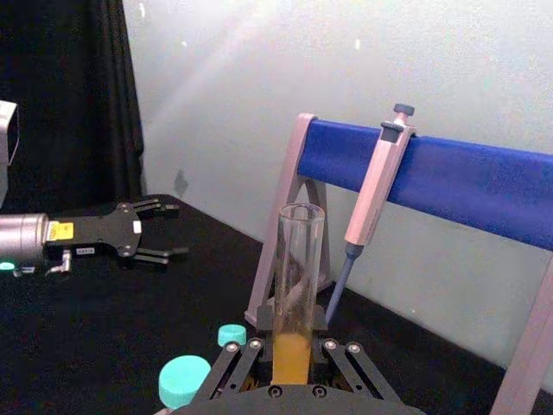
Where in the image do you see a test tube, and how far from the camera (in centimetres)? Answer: (x=298, y=285), 12.5 cm
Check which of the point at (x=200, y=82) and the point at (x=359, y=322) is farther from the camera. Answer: point at (x=200, y=82)
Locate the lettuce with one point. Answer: not in view
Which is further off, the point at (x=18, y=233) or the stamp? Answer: no stamp in view
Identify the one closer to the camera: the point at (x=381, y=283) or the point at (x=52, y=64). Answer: point at (x=381, y=283)
